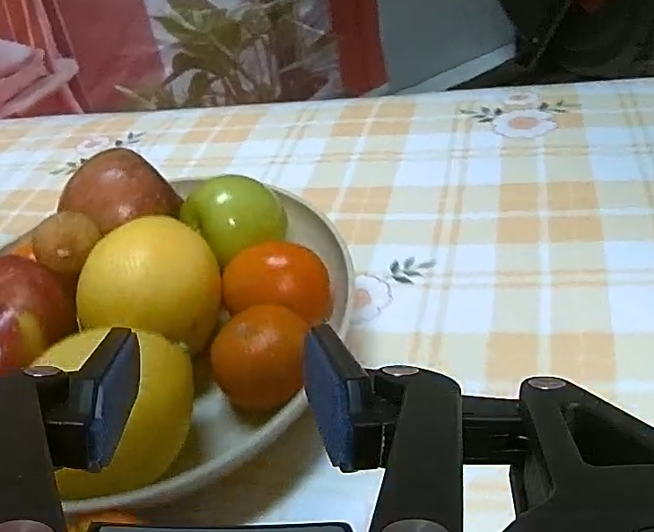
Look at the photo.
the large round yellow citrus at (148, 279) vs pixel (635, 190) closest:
large round yellow citrus at (148, 279)
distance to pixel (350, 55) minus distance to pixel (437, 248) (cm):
72.1
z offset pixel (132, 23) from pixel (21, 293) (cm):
55.4
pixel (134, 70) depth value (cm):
81.0
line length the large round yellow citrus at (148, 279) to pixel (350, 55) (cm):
86.1
